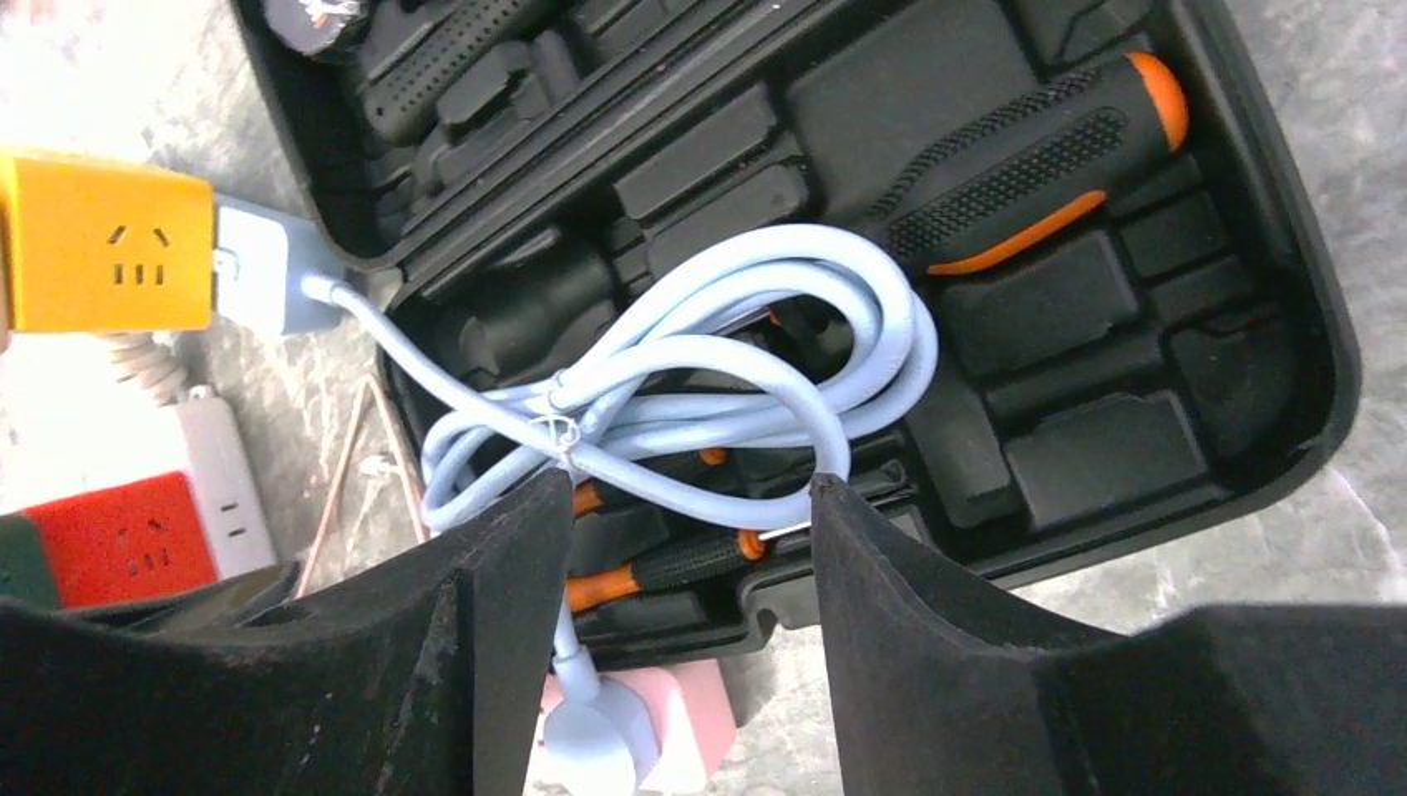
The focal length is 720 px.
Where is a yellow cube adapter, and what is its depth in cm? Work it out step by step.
Location: (105, 219)
Edge pixels: (107, 161), (107, 330)
Apparent size = 330 - 161 = 169 px
True size ≈ 6.0 cm
Distance = focal length × true size / apparent size = 720 × 6.0 / 169 = 25.6 cm
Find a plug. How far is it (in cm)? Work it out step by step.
Location: (271, 247)
Edge pixels: (215, 263), (344, 272)
Apparent size = √((344 - 215)² + (272 - 263)²) = 129 px
True size ≈ 5.2 cm
Distance = focal length × true size / apparent size = 720 × 5.2 / 129 = 29.0 cm
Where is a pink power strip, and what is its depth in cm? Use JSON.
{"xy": [681, 689], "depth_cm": 22.2}
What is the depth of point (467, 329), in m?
0.26
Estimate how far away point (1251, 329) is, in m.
0.15
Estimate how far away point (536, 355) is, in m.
0.24
